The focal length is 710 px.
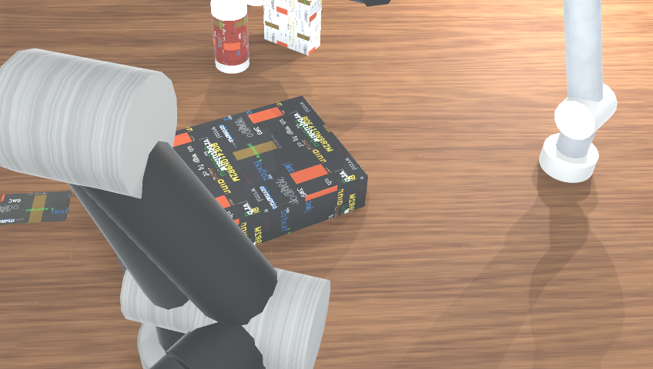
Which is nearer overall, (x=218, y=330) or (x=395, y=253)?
(x=218, y=330)

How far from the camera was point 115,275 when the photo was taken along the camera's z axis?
0.826 metres

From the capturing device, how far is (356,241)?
87.9 cm

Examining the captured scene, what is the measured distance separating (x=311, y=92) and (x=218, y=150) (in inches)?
9.65

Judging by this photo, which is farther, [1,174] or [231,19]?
[231,19]

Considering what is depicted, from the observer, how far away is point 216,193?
852mm

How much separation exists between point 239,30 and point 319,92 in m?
0.155

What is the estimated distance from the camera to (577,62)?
878mm

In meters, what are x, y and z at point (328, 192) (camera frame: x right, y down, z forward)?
(0.002, 0.010, 0.870)

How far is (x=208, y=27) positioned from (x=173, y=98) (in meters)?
0.805

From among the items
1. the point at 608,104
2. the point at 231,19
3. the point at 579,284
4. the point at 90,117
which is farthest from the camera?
the point at 231,19

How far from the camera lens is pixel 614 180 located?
3.219ft

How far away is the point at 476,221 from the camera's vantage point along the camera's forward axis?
914 mm

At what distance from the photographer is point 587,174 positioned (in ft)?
3.160

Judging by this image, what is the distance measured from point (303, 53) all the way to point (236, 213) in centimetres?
43.4

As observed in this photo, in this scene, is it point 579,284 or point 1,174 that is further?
point 1,174

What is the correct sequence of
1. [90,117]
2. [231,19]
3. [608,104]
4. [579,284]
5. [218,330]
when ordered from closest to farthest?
1. [90,117]
2. [218,330]
3. [579,284]
4. [608,104]
5. [231,19]

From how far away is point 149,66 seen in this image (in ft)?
3.723

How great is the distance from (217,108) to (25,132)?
659mm

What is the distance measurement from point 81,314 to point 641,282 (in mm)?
653

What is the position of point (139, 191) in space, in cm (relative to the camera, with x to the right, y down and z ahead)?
(-11.5, 0.5, 43.6)

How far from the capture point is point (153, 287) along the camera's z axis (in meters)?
0.597

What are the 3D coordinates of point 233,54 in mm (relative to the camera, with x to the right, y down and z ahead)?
(-145, -203, 1106)
